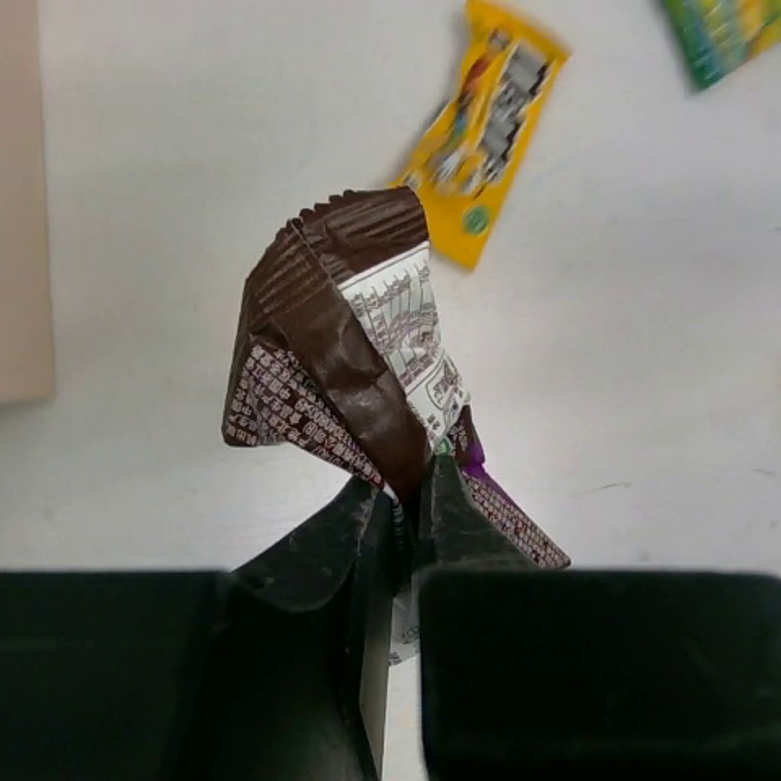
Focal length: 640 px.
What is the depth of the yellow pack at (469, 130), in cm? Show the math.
Real span: about 5.2 cm
Edge pixels: (438, 117), (523, 154)
Apparent span = sqrt((523 - 438)^2 + (154 - 117)^2) = 93 px
Distance = focal length * real span / apparent span = 640 * 5.2 / 93 = 35.8 cm
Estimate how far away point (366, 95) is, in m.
0.34
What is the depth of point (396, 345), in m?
0.13
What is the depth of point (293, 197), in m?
0.33
